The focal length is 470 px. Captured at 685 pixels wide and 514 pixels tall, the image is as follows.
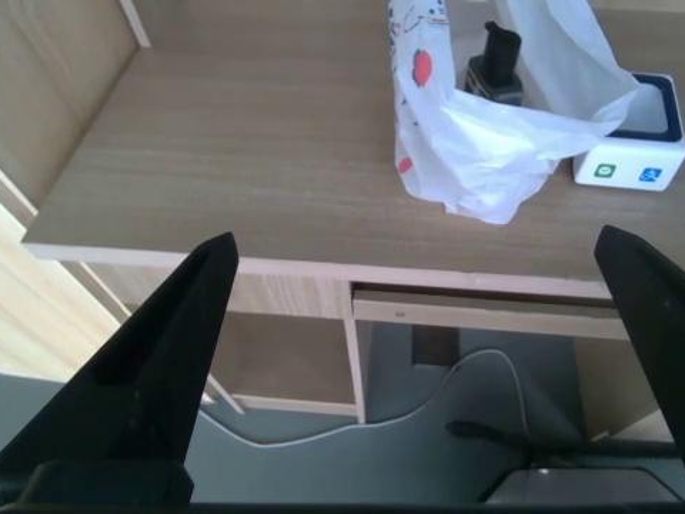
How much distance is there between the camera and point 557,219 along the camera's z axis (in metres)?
0.460

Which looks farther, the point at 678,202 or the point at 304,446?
the point at 304,446

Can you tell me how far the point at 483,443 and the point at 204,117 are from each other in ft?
2.741

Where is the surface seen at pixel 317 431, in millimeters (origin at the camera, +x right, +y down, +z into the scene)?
(-56, 377, 1016)

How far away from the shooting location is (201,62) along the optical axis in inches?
24.58

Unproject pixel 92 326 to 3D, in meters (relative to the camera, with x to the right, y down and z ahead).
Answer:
(-0.382, 0.106, 0.735)

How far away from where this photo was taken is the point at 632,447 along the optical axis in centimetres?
96.7

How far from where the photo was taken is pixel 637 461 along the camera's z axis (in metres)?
0.975

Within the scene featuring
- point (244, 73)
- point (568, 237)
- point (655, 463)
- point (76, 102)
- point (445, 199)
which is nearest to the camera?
point (445, 199)

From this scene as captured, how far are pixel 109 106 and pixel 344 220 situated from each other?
0.333 m

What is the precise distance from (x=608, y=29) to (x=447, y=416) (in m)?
0.779

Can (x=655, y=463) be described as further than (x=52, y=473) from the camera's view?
Yes

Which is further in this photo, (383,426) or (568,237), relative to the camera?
(383,426)

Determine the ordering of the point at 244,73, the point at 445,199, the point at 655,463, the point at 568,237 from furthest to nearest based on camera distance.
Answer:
the point at 655,463 → the point at 244,73 → the point at 568,237 → the point at 445,199

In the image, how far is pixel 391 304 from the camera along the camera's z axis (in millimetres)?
525

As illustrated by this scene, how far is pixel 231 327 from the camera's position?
3.375 ft

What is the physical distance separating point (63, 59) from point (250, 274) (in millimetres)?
317

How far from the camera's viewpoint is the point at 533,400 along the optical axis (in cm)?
102.7

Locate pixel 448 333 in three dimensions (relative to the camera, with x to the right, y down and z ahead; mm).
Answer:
(254, 185, 1135)

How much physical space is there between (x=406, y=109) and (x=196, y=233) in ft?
0.757

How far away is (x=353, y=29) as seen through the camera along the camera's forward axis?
0.661m

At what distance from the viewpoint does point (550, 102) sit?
1.436ft

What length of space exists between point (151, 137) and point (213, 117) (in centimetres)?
7.2
